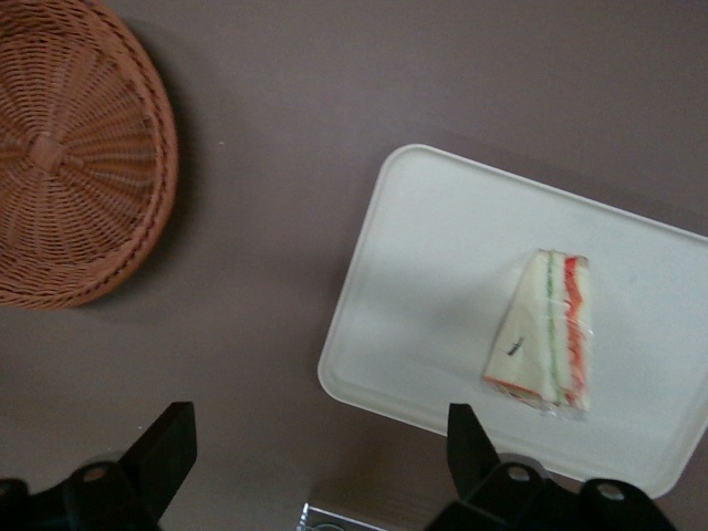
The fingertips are 265 mm off the table.
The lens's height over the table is 414 mm.
